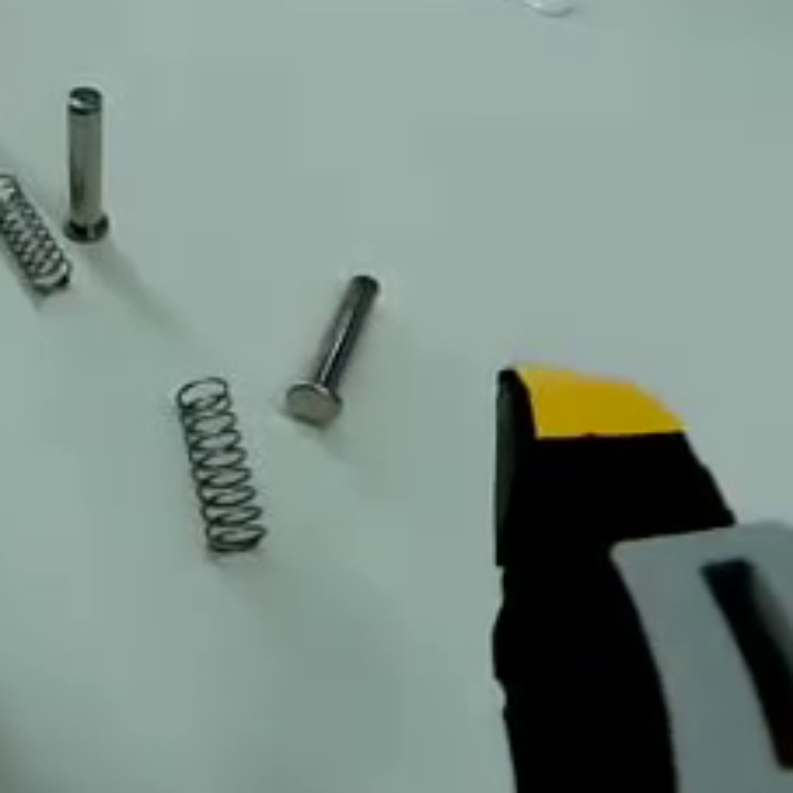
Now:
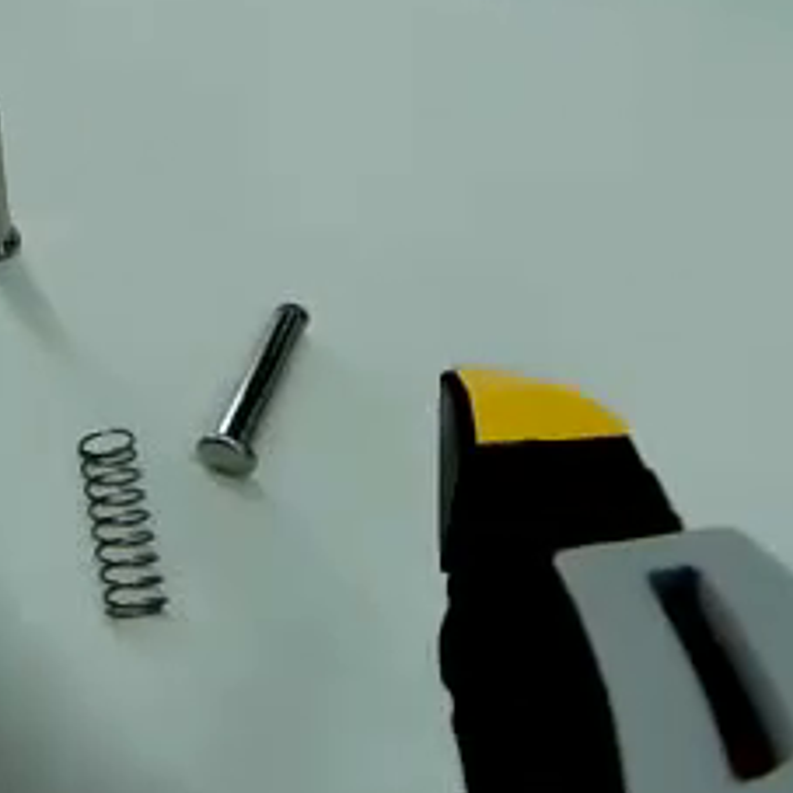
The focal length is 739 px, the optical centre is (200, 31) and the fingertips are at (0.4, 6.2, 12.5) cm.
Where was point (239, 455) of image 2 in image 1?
[327, 401]
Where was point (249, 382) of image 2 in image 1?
[331, 340]
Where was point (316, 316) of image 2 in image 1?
[382, 288]
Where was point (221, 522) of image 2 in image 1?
[307, 469]
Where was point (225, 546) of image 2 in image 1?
[310, 493]
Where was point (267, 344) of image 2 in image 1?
[349, 307]
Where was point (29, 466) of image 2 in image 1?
[122, 419]
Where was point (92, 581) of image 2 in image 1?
[191, 520]
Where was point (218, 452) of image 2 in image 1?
[307, 399]
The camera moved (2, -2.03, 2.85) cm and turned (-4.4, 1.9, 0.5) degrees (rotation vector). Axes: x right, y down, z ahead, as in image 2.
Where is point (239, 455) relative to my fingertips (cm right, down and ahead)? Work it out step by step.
Same point in image 1: (327, 401)
Lens distortion: too large to triangulate
Estimated depth ~ 17.2 cm
Right of the camera ~ 1.0 cm
Down from the camera ~ 11.2 cm
From the fingertips = (right, down, depth) - fingertips = (1.0, 11.2, 17.2) - (0.4, 6.2, 12.5) = (0.6, 5.0, 4.7) cm
Between the fingers? no
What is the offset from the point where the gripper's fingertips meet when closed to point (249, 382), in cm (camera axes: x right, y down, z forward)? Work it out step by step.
Same point in image 1: (331, 340)
Lens distortion: significant, but it mostly cancels in the depth
Corrected for the turn = (331, 340) rotated by (4.4, -1.9, -0.5) degrees = (305, 273)
Disparity in y = 273 - 382 = -109 px
Pixels from centre = 273 - 31 = 242 px
Depth = (focal length * move down - pixels from centre * move ahead) / disparity = (739 * (-2.03) - 242 * 2.85) / (-109) = (-1500.17 - 689.7) / (-109) = -2189.87 / (-109) = 20.1 cm
Right of the camera ~ 1.5 cm
Down from the camera ~ 10.4 cm
From the fingertips = (right, down, depth) - fingertips = (1.5, 10.4, 20.1) - (0.4, 6.2, 12.5) = (1.1, 4.2, 7.6) cm
Between the fingers? no
